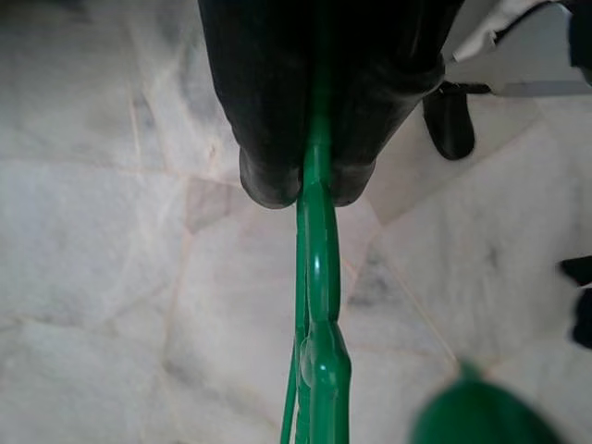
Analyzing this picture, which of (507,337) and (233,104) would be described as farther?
(507,337)

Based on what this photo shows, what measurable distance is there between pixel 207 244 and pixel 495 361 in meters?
0.531

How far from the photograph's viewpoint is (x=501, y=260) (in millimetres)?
627

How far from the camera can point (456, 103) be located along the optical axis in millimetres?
595

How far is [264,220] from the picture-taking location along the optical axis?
0.619 m

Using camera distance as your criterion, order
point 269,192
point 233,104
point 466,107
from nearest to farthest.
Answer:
point 233,104, point 269,192, point 466,107

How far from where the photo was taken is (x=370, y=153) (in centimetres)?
7.1

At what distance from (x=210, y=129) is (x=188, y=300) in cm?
29.1

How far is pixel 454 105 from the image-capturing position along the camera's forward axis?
59.5cm

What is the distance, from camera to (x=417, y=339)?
24.56 inches

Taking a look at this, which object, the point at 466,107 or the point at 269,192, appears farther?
the point at 466,107

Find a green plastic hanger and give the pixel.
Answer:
(316,305)

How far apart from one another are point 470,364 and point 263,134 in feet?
2.255

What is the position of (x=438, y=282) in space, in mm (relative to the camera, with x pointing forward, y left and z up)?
(624, -241, -92)

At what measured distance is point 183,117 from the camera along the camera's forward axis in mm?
614

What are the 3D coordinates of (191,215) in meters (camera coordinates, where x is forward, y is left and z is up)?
(0.618, 0.176, 0.022)

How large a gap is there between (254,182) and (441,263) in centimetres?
60.3

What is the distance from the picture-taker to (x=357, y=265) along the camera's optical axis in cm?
62.0
